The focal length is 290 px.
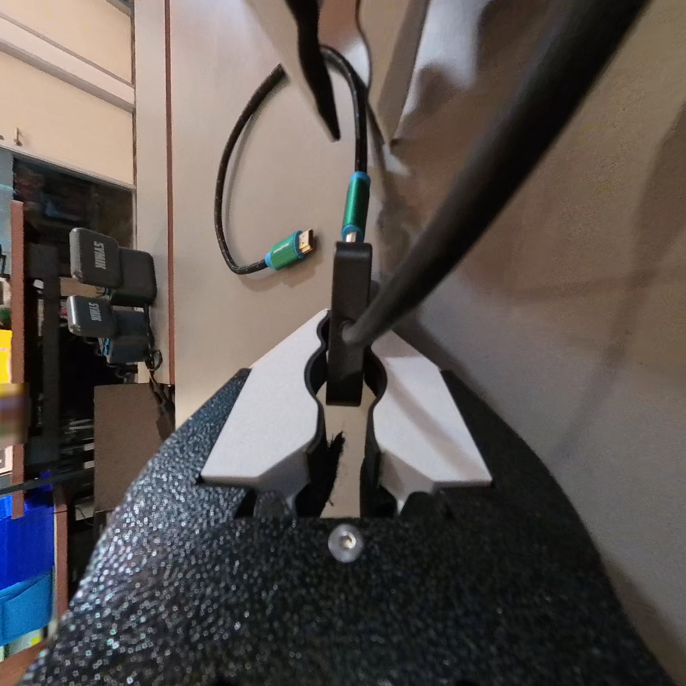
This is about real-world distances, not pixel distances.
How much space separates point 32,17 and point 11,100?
2.958 ft

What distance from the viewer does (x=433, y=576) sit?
4.6 centimetres

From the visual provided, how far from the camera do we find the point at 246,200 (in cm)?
24.3

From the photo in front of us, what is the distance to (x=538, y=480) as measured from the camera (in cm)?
6.3

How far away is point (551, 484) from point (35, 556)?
1.94 metres

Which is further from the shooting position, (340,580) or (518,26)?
(518,26)

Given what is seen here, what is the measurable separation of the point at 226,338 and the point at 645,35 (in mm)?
282

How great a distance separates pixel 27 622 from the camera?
1296mm

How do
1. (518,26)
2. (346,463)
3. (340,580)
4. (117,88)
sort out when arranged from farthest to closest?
1. (117,88)
2. (346,463)
3. (518,26)
4. (340,580)

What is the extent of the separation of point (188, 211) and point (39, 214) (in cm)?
387.9

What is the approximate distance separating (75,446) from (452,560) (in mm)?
2605

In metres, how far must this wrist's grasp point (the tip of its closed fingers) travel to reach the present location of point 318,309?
0.04

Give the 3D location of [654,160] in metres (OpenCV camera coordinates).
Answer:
(0.092, -0.054, 0.085)

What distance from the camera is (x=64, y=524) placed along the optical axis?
1162mm

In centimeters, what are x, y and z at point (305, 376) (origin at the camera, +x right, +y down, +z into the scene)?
(-1.2, 1.1, 9.2)

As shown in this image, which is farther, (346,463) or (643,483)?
(346,463)

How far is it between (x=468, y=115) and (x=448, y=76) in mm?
24

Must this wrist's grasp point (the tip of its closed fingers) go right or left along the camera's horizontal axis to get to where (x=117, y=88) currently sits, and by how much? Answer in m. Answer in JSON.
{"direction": "left", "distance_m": 2.543}

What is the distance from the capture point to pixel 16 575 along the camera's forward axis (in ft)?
3.77

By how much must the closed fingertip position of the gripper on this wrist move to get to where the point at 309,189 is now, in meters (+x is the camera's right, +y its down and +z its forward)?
(-0.023, -0.086, 0.037)

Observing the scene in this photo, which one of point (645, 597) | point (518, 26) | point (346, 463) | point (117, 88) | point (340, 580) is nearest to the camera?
point (340, 580)

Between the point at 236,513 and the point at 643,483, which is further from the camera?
the point at 643,483

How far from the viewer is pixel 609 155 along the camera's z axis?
91 mm

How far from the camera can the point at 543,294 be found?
103mm

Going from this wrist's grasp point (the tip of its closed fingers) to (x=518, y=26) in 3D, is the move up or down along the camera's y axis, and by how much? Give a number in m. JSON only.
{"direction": "up", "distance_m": 0.104}

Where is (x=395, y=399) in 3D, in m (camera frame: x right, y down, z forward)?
(0.015, 0.017, 0.084)

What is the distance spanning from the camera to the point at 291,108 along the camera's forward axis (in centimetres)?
20.3
